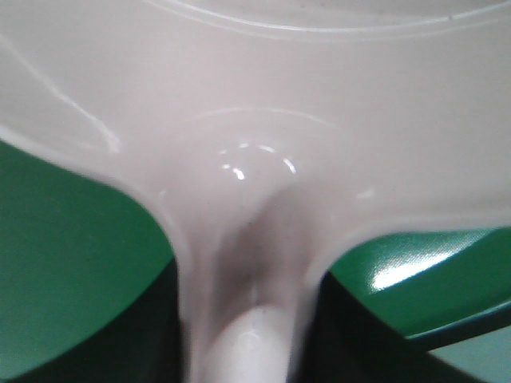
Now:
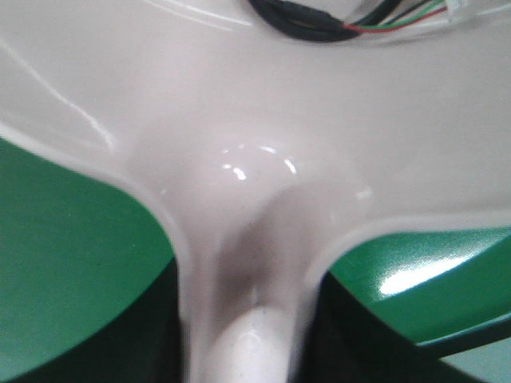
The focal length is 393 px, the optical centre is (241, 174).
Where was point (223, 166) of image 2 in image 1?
[223, 166]
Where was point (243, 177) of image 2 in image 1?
[243, 177]
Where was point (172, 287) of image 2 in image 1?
on the gripper
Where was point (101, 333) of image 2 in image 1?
on the gripper
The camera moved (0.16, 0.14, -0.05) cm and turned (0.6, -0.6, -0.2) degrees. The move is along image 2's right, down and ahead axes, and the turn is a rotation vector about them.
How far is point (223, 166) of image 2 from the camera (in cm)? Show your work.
In image 1: (223, 166)
Lens distortion: small
With the camera's turn undone = (223, 166) rotated by (-0.6, 0.6, 0.2) degrees = (227, 170)
Disparity in x = 227 - 223 = 4 px, too small to triangulate
Depth by eye ≈ 12.9 cm
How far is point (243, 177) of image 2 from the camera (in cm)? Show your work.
In image 1: (243, 177)
Lens distortion: small
With the camera's turn undone = (243, 177) rotated by (-0.6, 0.6, 0.2) degrees = (247, 181)
Disparity in x = 247 - 243 = 4 px, too small to triangulate
Depth by eye ≈ 12.8 cm
